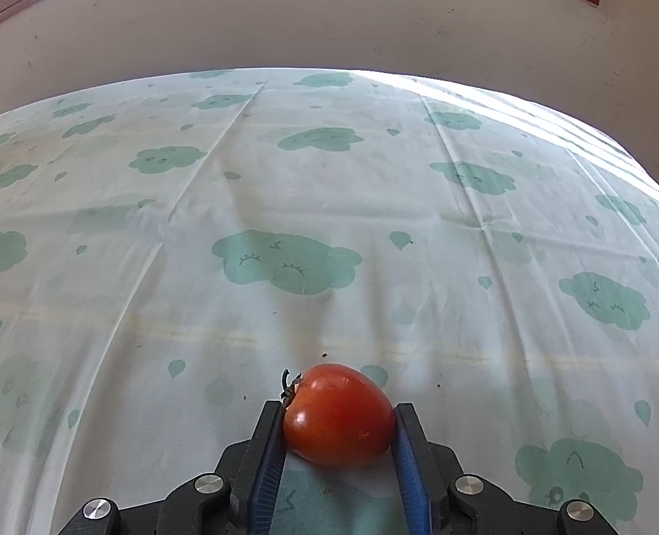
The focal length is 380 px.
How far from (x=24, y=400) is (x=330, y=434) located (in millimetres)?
136

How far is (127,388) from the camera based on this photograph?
129 mm

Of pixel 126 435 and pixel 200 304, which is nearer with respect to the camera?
pixel 126 435

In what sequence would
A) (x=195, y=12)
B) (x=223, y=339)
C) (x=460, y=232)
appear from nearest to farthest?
(x=223, y=339)
(x=460, y=232)
(x=195, y=12)

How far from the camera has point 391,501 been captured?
0.104 m

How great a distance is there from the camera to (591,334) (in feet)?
0.523

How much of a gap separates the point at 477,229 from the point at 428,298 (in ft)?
0.236

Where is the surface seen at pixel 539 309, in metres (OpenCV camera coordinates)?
(0.106, 0.019, 0.170)

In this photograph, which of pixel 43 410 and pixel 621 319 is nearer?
pixel 43 410

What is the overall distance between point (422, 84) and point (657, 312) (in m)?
0.374

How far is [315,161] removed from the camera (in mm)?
262

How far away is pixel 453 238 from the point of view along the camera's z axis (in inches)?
8.05

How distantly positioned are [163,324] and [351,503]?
107 mm

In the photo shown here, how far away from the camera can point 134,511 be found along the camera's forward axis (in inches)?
2.50

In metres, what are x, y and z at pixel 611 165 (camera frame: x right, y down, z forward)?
(0.326, -0.132, 0.343)

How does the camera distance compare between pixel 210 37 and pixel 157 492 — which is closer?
pixel 157 492

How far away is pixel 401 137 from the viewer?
303 mm

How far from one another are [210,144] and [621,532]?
34.9 centimetres

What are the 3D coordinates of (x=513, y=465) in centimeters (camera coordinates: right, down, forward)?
(6.8, 7.0, 11.2)

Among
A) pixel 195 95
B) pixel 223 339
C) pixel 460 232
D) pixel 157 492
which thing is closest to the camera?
pixel 157 492

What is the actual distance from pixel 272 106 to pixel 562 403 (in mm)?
341

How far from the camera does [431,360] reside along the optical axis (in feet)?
0.478

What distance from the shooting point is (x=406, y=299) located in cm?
17.0
